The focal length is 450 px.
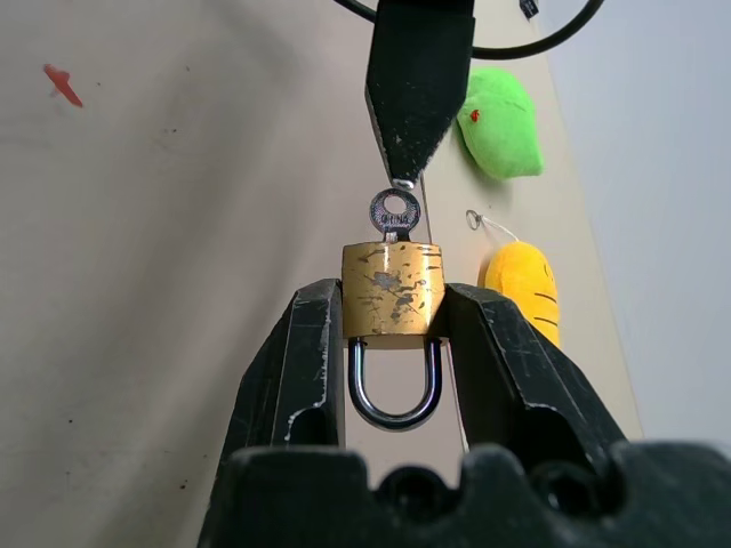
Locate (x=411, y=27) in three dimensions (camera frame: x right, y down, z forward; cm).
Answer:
(1.4, -6.9, 12.5)

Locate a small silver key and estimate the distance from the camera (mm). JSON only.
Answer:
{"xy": [393, 211], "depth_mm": 121}

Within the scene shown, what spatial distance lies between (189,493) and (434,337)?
100 mm

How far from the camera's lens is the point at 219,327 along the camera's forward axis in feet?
0.54

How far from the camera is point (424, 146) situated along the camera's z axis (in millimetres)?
119

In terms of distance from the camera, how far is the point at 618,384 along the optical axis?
18.63 inches

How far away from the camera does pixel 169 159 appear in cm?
16.5

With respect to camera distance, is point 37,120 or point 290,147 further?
point 290,147

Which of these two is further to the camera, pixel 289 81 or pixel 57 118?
pixel 289 81

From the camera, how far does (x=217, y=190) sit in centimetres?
17.6

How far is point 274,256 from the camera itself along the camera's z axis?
19.0 centimetres

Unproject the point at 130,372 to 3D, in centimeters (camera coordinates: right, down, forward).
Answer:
(-7.1, 3.0, 14.0)

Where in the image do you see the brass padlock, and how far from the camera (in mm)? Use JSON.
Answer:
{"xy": [393, 289], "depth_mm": 100}

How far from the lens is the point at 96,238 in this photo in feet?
0.47

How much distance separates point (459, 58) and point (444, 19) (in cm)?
1.2

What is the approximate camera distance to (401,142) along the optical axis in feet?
0.39

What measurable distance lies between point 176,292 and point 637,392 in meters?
0.52

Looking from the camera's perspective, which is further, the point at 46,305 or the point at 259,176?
the point at 259,176

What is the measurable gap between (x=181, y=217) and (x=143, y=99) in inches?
1.78
